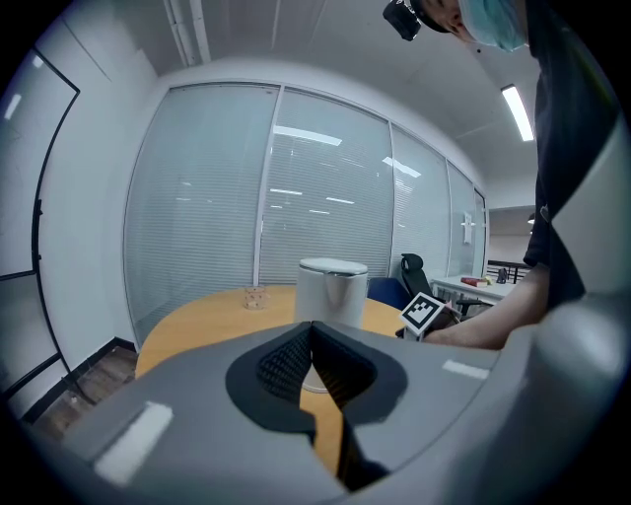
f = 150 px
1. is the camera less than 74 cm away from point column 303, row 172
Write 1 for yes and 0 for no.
0
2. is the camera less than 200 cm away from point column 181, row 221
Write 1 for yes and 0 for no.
1
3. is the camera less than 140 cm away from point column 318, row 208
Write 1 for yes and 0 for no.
1
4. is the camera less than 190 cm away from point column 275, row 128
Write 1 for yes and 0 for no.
1
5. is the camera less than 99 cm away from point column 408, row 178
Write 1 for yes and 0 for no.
0
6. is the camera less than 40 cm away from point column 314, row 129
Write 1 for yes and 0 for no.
0
